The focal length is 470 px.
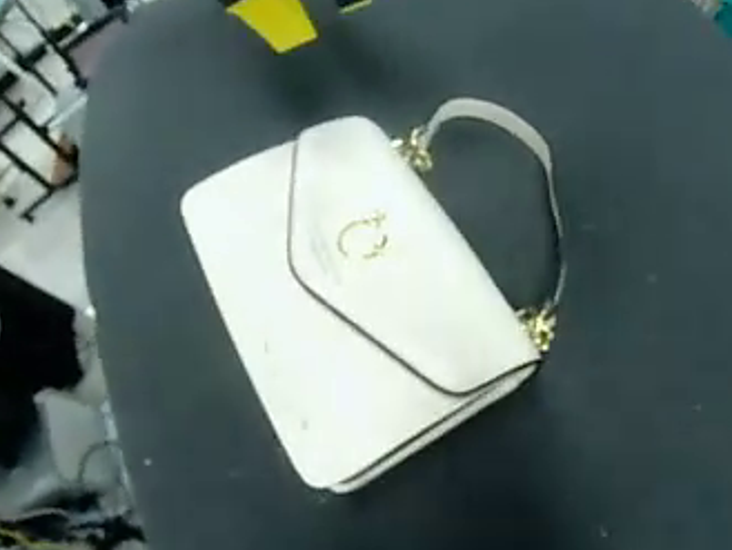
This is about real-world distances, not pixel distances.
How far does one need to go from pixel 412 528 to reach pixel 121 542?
99.8 cm

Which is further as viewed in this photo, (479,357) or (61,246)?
(61,246)

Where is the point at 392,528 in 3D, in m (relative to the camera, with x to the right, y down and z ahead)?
(0.012, 0.139, 0.233)

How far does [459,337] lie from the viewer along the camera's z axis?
0.716ft

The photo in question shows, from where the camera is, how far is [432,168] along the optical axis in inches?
13.07

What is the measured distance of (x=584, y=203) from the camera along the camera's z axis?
300 millimetres

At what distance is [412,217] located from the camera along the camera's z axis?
0.254 metres

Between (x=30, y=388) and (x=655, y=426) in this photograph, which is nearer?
(x=655, y=426)

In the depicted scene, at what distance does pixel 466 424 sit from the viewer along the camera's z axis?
0.823 ft

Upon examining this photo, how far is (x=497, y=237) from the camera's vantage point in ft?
0.979

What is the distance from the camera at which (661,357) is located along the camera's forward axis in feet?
0.801

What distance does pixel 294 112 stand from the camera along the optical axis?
0.387 m

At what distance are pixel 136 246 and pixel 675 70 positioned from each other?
0.501m

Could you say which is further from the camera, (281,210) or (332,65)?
(332,65)

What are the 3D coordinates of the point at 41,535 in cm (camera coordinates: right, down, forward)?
(-79.7, 52.6, 79.0)

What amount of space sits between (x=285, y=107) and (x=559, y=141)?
224 millimetres

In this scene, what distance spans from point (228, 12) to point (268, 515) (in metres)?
0.549
